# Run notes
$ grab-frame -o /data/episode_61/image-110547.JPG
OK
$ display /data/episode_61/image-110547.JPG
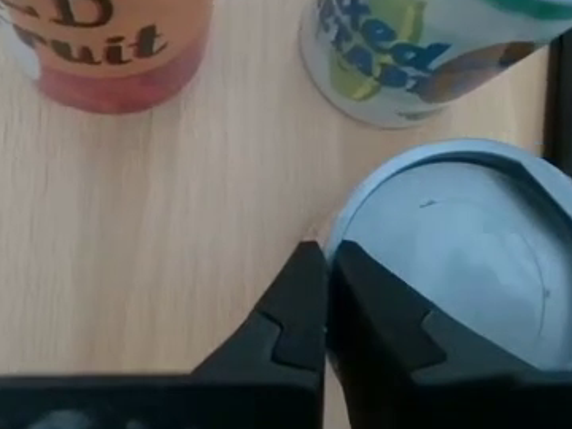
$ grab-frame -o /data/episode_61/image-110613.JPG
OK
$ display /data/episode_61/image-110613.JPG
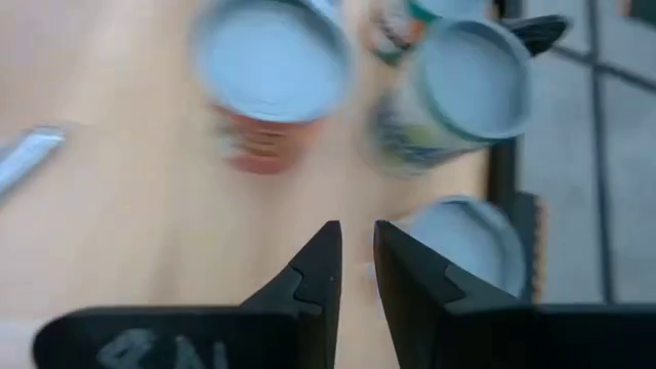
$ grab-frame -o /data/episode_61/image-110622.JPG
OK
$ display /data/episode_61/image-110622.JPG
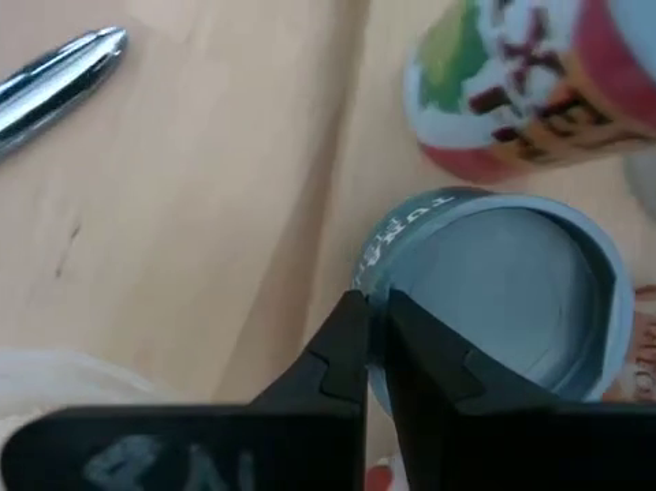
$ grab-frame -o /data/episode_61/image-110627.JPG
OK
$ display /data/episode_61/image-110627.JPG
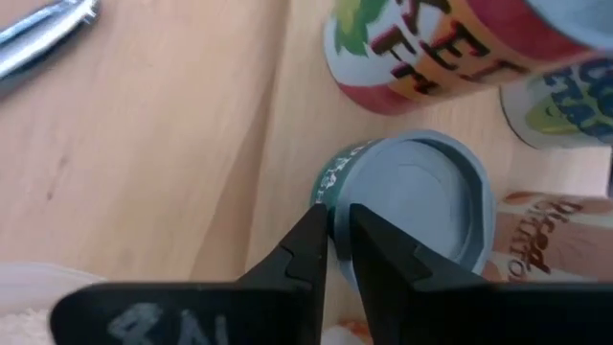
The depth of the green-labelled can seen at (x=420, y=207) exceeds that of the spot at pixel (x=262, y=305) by 94 mm.
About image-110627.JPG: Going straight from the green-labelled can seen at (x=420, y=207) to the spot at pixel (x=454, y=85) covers 53 mm.
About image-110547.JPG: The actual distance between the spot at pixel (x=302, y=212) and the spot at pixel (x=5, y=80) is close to 101 mm.
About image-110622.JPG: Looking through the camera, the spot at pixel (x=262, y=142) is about 186 mm away.
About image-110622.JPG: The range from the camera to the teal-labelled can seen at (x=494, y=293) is 121 mm.
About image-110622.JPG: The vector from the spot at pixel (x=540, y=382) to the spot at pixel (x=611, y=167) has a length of 98 mm.
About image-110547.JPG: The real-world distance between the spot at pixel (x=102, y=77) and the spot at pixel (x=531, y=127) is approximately 204 mm.
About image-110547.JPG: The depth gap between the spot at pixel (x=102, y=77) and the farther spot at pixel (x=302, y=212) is 38 mm.
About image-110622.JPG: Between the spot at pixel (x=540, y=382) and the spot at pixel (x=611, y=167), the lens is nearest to the spot at pixel (x=540, y=382).
